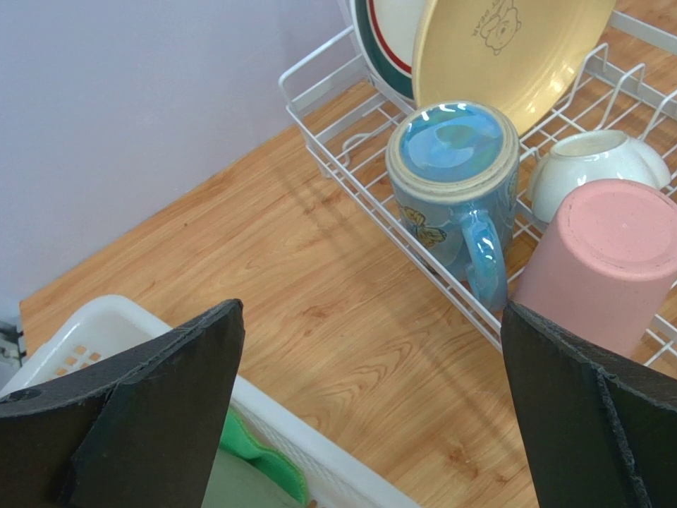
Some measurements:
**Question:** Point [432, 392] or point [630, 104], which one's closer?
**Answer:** point [432, 392]

